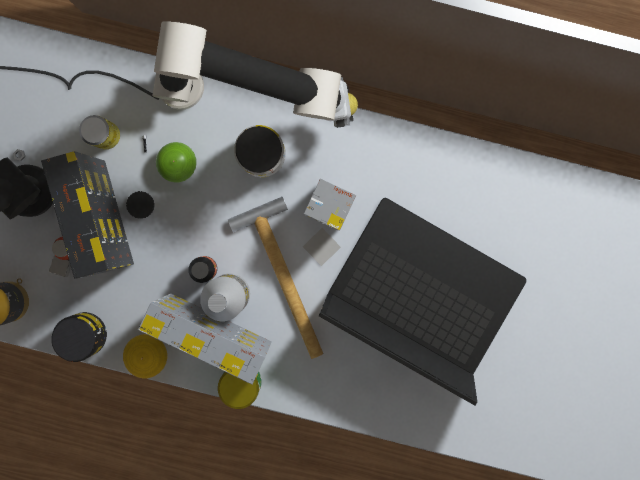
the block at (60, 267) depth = 2.37 metres.
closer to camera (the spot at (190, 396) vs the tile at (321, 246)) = The tile at (321, 246).
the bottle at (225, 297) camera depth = 2.13 metres.
